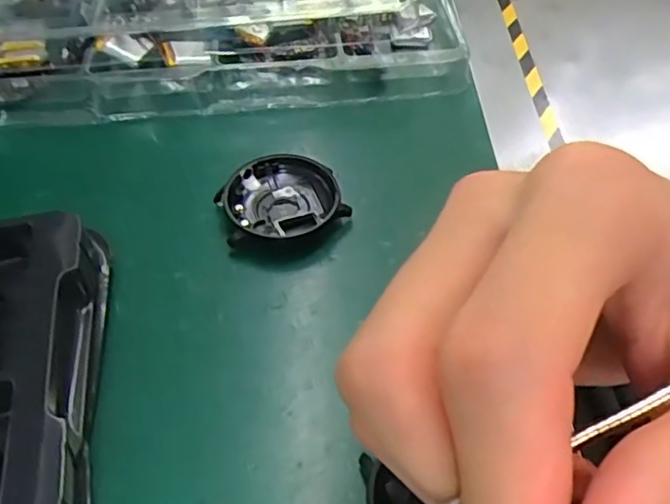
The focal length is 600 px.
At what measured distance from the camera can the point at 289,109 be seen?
0.940 feet

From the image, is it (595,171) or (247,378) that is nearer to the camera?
(595,171)

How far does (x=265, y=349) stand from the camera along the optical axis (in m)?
0.206

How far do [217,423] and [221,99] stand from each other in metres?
0.162

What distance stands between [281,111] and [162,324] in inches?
4.93

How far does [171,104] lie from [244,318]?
12.6cm

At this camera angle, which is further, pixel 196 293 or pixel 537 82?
pixel 537 82

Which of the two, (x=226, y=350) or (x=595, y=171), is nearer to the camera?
(x=595, y=171)

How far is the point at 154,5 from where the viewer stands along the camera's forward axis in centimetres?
30.9

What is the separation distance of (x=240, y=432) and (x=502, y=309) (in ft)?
0.389

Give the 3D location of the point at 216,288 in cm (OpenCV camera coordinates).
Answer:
(-4.4, 1.3, 22.1)

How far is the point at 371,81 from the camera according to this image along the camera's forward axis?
0.978ft

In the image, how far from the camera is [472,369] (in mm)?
88

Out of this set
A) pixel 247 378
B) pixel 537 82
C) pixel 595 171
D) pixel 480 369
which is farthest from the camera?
pixel 537 82

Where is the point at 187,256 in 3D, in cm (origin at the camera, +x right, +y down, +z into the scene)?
(-5.7, 0.2, 23.1)

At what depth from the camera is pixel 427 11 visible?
318 mm

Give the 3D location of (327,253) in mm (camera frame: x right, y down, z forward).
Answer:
(-3, 1, 233)

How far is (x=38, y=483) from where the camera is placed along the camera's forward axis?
153 millimetres

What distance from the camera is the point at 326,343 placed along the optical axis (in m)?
0.206

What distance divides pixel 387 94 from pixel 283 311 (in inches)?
5.16

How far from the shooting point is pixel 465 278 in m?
0.114

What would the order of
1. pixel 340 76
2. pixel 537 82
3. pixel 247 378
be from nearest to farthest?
pixel 247 378 < pixel 340 76 < pixel 537 82

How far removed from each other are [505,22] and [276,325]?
5.795 feet
